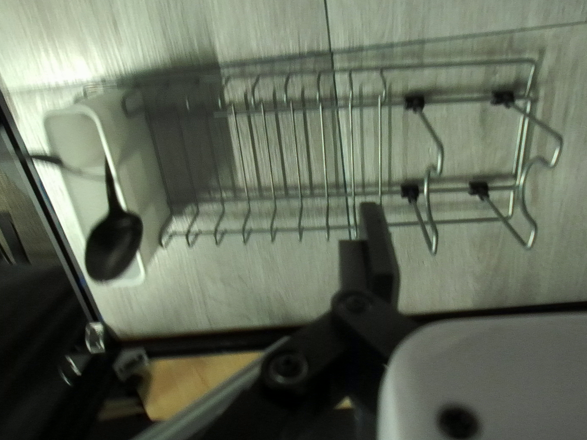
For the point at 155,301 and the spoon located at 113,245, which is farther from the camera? point at 155,301
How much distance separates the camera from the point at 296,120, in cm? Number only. 41.5
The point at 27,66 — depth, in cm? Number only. 41.3
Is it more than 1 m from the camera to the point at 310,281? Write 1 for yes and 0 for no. 0
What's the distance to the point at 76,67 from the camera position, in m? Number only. 0.410
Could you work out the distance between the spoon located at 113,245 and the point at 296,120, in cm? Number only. 19.8
